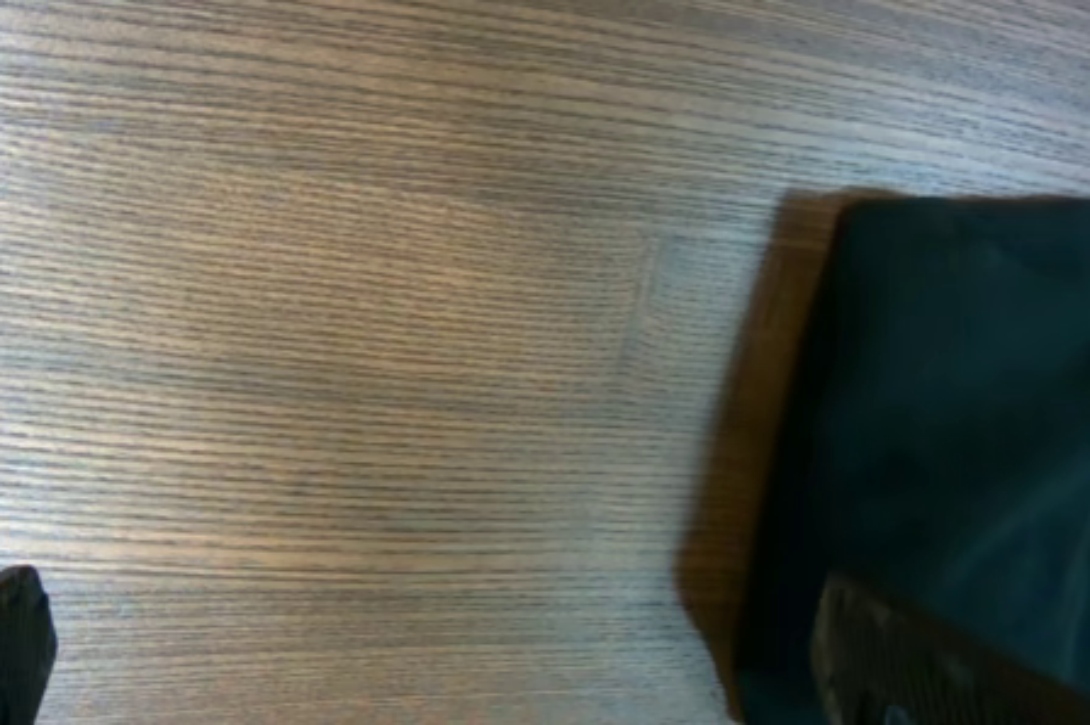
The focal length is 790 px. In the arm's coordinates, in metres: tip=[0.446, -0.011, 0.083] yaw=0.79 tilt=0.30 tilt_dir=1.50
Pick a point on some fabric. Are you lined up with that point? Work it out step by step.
Fabric: at (991, 482)
Spot straight below the gripper: (343, 369)
Offset right in the image ≈ 0.182 m
Offset up in the image ≈ -0.041 m
Image right, in the arm's axes = (cos(yaw), sin(yaw)) = (cos(0.79), sin(0.79)) = (0.704, 0.710)
Image up, in the arm's axes = (-sin(yaw), cos(yaw)) = (-0.710, 0.704)
Move = offset right × image right + offset up × image up = 0.182 × (0.704, 0.710) + (-0.041) × (-0.710, 0.704) = (0.157, 0.100) m
Target = tip + move = (0.446, -0.011) + (0.157, 0.100) = (0.603, 0.089) m
Length of the move = √(0.157² + 0.100²) = 0.186 m
Lined up (within 0.02 m)? 0.186 ≥ 0.02, so no
